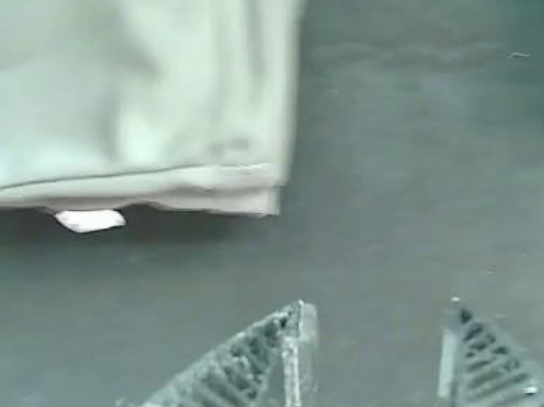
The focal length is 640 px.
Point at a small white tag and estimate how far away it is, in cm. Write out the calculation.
Pixel: (76, 220)
Edge pixels: (61, 223), (124, 220)
Apparent size = √((124 - 61)² + (223 - 220)²) = 63 px
True size ≈ 2.4 cm
Distance from the camera = focal length × true size / apparent size = 640 × 2.4 / 63 = 24.4 cm
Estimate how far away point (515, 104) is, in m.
0.219
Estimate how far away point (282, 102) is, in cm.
22.0
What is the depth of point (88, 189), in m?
0.215
